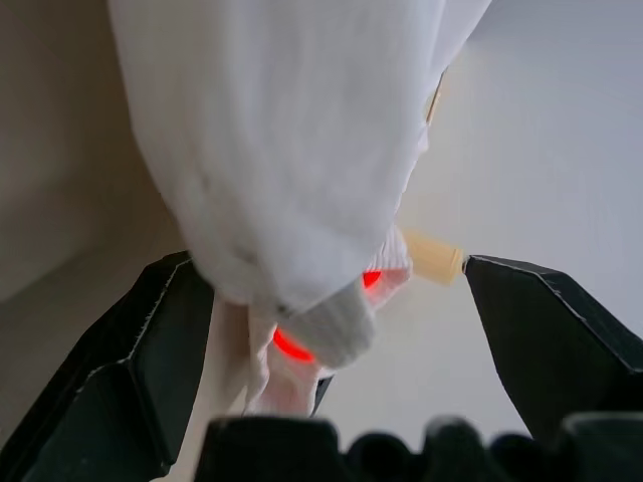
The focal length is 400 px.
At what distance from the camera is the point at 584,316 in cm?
6.6

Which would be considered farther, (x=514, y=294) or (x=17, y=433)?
(x=514, y=294)

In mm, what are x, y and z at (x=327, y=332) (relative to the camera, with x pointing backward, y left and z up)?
(-83, -2, -19)

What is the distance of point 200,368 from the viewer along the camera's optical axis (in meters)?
0.080

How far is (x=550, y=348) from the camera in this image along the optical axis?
0.072 meters

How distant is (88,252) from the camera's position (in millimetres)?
81

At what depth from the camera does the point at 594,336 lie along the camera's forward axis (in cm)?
6.3

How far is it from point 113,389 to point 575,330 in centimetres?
7.5

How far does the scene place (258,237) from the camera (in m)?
0.067

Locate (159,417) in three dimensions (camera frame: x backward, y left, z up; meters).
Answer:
(-0.064, 0.026, -0.029)

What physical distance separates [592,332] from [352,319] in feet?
0.138

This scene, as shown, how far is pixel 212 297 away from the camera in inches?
3.35

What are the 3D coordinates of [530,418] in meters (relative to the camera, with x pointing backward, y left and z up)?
(-0.076, -0.042, -0.035)

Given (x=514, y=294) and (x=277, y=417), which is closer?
(x=277, y=417)

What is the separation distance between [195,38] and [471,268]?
0.083 metres

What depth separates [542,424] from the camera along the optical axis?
0.238ft

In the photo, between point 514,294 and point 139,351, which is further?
point 514,294

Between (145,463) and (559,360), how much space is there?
0.074 meters

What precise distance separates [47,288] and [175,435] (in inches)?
1.48

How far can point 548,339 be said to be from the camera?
0.073m
